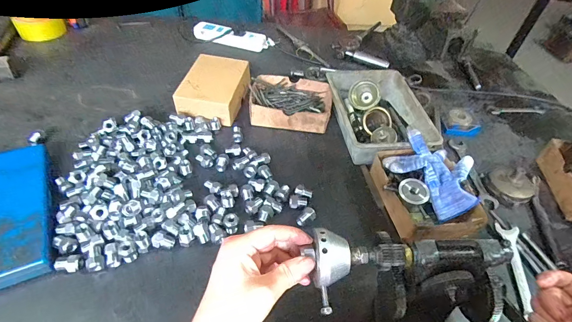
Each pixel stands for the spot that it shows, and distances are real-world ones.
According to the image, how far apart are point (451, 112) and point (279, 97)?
39.4cm

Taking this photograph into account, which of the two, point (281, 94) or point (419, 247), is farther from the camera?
point (281, 94)

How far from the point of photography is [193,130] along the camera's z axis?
63.7 cm

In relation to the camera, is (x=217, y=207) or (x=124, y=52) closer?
(x=217, y=207)

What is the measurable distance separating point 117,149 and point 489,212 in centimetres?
67.7

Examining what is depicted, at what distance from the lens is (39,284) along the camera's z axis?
0.412 m

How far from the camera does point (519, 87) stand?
901mm

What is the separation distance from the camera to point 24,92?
0.697 m

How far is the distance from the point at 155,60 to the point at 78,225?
501mm

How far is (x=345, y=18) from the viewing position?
6.619ft

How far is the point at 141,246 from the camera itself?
45.1 cm

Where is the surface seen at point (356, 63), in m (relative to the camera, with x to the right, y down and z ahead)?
(0.197, -0.272, 0.888)

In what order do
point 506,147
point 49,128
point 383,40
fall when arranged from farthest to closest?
point 383,40, point 506,147, point 49,128

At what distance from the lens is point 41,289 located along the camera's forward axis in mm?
410

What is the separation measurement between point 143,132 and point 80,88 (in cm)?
25.7

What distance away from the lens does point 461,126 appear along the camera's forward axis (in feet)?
2.293

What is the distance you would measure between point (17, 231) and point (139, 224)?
0.529 ft

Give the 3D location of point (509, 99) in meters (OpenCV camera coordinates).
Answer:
(0.590, -0.161, 0.839)

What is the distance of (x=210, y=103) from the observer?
637 millimetres

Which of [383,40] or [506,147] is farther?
[383,40]

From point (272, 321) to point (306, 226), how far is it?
14.6 centimetres

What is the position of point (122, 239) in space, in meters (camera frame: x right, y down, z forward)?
(-0.234, 0.111, 0.455)

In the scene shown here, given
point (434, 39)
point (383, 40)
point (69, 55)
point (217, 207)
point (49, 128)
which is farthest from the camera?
point (383, 40)
